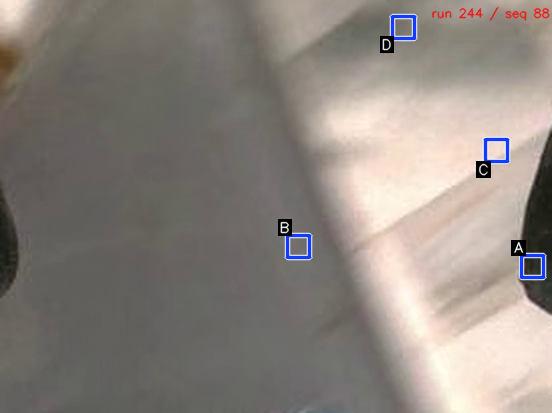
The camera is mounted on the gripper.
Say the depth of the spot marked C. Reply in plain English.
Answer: Seen from the camera, the spot marked C lies at a depth of 109.6 cm.
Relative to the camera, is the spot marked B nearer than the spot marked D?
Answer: Yes.
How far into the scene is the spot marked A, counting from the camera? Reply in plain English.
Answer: The range from the camera to the spot marked A is 9.9 cm.
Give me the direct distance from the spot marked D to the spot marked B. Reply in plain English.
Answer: Between the spot marked D and the spot marked B, the distance is 64.7 cm.
